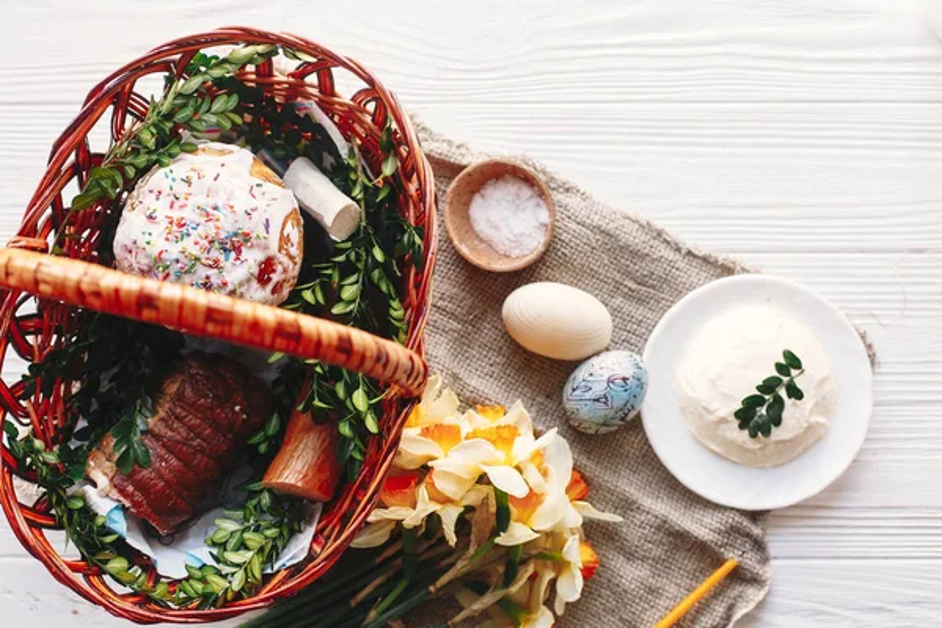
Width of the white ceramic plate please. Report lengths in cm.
13.6cm.
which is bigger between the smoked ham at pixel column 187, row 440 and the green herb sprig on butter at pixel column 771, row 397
The smoked ham.
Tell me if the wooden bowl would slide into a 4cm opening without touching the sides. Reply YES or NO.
NO.
